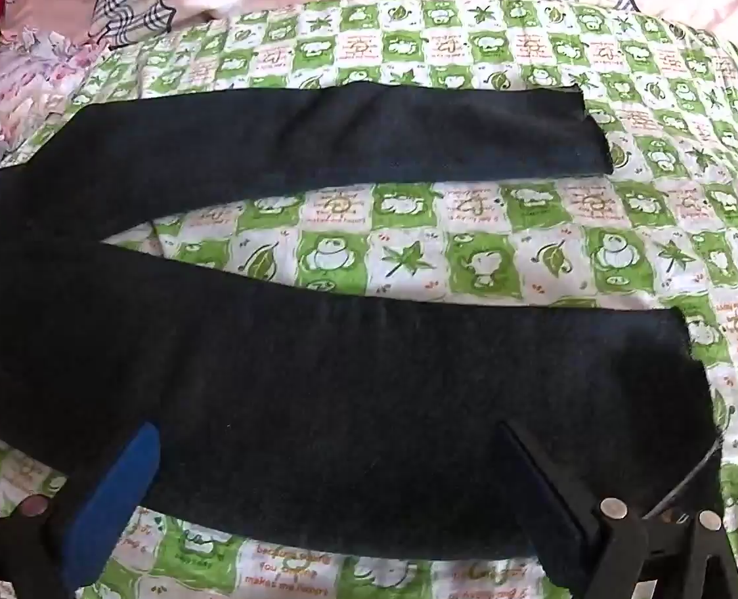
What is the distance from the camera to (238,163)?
0.259 m

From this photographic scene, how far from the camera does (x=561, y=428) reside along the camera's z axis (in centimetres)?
14.5

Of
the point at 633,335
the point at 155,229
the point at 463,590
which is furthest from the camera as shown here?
the point at 155,229

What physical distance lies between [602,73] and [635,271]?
0.223m

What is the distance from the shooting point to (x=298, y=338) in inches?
7.13

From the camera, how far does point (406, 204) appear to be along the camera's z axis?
23.5 cm

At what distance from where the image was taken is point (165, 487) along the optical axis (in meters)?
0.146

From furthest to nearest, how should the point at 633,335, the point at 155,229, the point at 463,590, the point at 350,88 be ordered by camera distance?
the point at 350,88
the point at 155,229
the point at 633,335
the point at 463,590

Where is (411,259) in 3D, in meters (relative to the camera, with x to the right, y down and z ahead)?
(0.022, -0.021, 0.211)

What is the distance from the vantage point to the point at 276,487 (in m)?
0.145

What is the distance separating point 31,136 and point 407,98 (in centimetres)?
46.9

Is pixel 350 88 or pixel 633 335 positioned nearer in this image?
pixel 633 335

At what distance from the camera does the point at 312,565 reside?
0.136m

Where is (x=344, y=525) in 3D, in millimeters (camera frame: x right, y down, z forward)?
(-7, 86, 137)

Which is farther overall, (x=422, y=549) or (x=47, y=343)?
(x=47, y=343)

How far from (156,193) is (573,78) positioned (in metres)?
0.353

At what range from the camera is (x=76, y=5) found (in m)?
0.370

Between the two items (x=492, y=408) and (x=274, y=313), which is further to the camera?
(x=274, y=313)

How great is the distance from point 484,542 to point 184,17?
1.991ft

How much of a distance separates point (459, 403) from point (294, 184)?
16.9cm

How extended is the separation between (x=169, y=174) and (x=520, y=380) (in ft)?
0.864

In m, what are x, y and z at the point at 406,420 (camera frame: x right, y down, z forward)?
(0.016, 0.048, 0.157)

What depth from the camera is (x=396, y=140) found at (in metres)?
0.256
